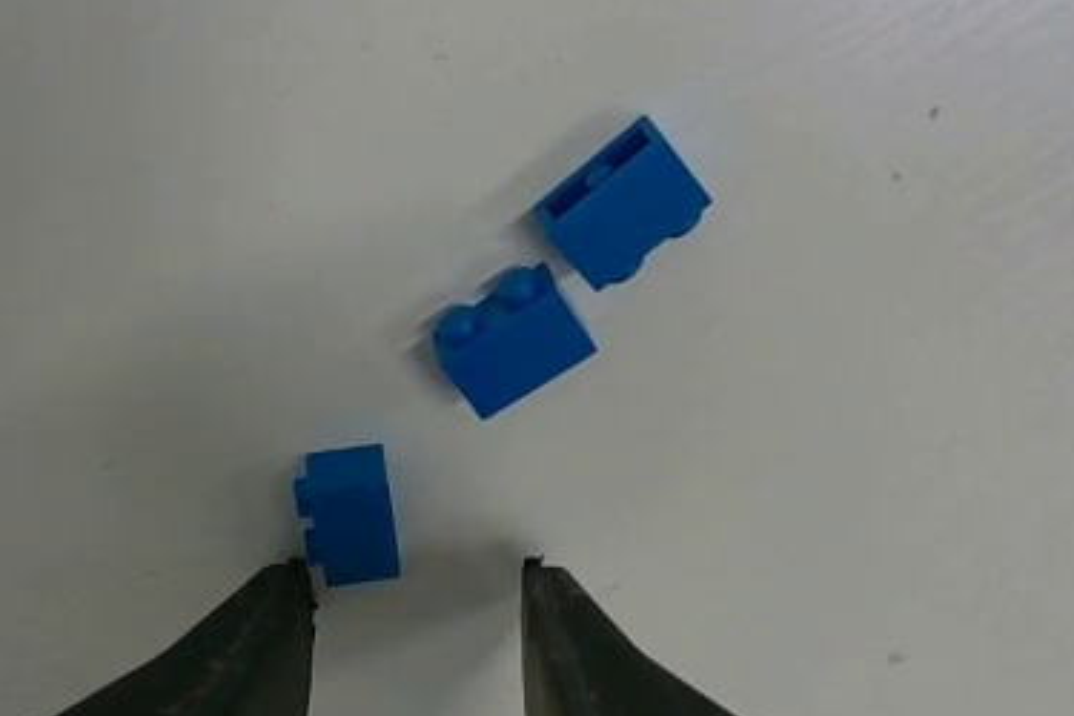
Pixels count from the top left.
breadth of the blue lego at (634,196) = 1.5cm
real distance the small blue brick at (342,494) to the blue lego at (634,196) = 5.0cm
